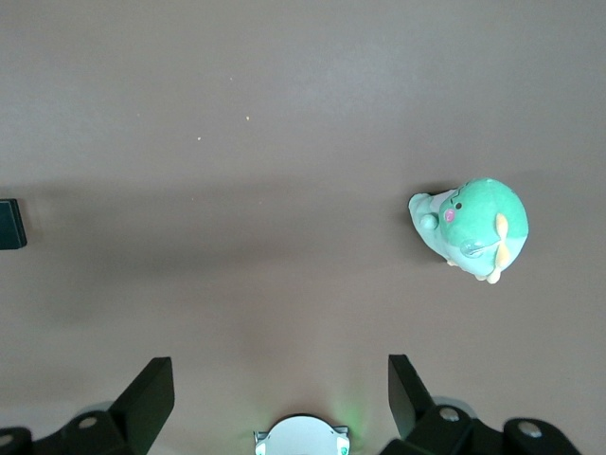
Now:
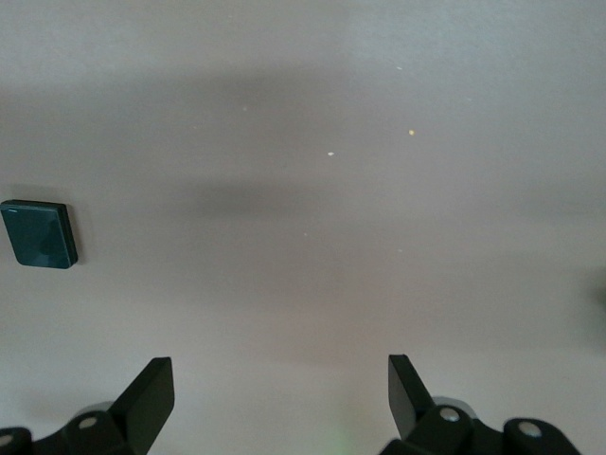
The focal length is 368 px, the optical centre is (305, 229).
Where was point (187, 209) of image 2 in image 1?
[108, 191]
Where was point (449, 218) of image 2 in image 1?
[287, 174]
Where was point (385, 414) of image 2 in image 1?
[283, 346]
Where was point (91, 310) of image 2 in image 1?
[39, 287]
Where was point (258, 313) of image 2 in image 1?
[169, 269]
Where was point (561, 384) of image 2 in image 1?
[402, 295]
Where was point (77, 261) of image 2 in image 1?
[26, 243]
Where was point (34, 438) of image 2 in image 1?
on the gripper
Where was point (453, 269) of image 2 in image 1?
[300, 212]
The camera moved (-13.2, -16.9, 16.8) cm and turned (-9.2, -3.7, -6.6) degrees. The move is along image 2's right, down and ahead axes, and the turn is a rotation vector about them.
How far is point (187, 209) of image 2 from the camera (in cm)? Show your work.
Same point in image 1: (108, 191)
Lens distortion: small
Without the rotation = (108, 191) rotated by (9.2, 3.7, 6.6) degrees = (140, 111)
Shift in y = 111 - 209 = -98 px
Pixels from centre = 111 - 229 = -118 px
Depth = (focal length × move down - pixels from centre × move ahead) / shift = (368 × (-16.9) - (-118) × 16.8) / (-98) = (-6219.2 - (-1982.4)) / (-98) = -4236.8 / (-98) = 43.2 cm
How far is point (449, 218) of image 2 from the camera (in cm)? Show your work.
Same point in image 1: (287, 174)
Lens distortion: small
Without the rotation = (287, 174) rotated by (9.2, 3.7, 6.6) degrees = (321, 111)
Shift in x = 321 - 449 = -128 px
Pixels from centre = 321 - 305 = 16 px
Depth = (focal length × move right - pixels from centre × move ahead) / shift = (368 × (-13.2) - 16 × 16.8) / (-128) = (-4857.6 - 268.8) / (-128) = -5126.4 / (-128) = 40.0 cm
